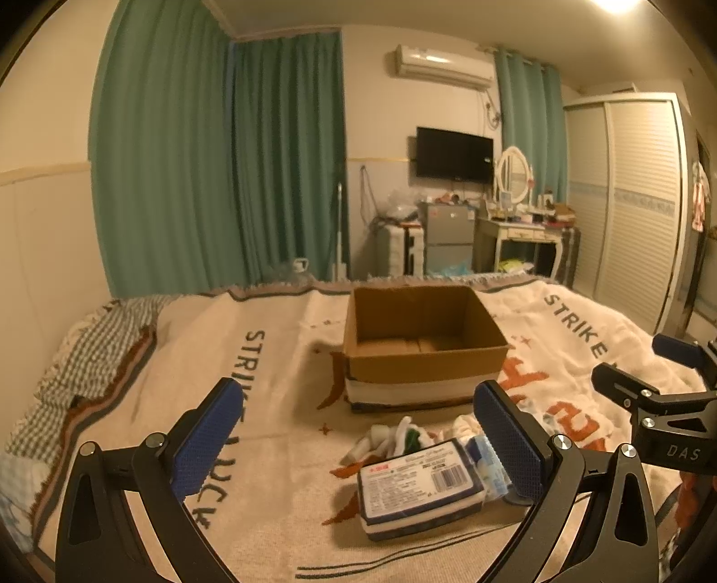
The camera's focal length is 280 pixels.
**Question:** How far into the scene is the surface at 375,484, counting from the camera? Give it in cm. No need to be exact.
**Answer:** Looks like 22 cm.

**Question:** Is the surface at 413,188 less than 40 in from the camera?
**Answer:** no

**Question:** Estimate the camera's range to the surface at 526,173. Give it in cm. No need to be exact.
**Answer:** Depth: 208 cm.

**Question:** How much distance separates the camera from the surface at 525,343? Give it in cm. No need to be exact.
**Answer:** The surface at 525,343 sits about 50 cm away.

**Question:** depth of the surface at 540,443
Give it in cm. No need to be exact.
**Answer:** About 6 cm.

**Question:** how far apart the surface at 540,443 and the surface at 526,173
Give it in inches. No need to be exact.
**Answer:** Best guess: 109 in.

